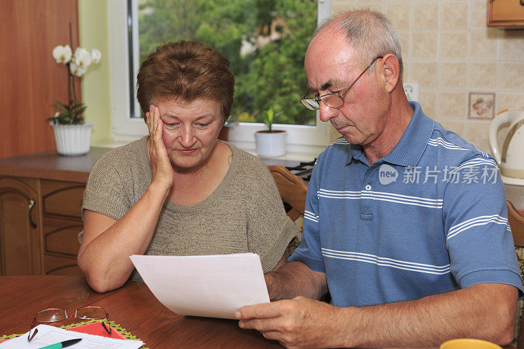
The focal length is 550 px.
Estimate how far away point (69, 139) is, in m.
2.600
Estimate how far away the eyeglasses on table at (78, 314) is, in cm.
110.5
